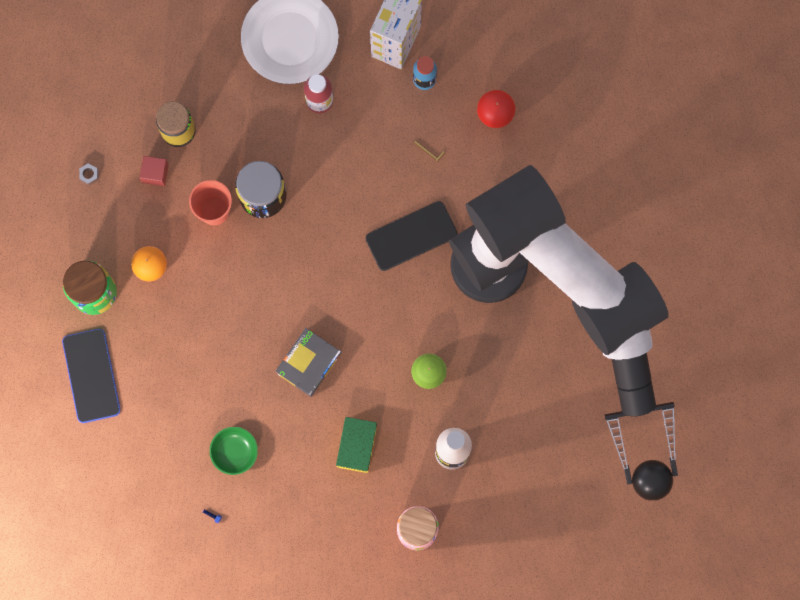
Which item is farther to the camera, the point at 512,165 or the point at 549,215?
the point at 512,165

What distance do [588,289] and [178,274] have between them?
0.861 meters

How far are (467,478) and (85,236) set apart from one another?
81.2 cm

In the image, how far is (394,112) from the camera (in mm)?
3661

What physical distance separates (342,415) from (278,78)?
62.4cm

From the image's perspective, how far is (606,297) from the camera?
3.108 metres

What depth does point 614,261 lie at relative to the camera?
142.36 inches

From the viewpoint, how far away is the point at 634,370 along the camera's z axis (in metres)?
3.178

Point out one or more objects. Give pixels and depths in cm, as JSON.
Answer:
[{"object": "sponge", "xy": [356, 444], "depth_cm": 352.5}]

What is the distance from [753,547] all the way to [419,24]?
1108 mm

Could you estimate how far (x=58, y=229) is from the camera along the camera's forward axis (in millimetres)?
3625

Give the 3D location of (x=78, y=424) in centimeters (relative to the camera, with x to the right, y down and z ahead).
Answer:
(-57.0, 22.1, 356.8)

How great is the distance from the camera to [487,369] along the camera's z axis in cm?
358.4

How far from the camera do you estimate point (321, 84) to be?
11.643ft

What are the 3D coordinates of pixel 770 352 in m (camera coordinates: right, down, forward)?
(0.660, 0.094, 3.589)

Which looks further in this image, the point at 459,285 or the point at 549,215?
the point at 459,285

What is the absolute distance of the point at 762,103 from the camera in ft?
12.021
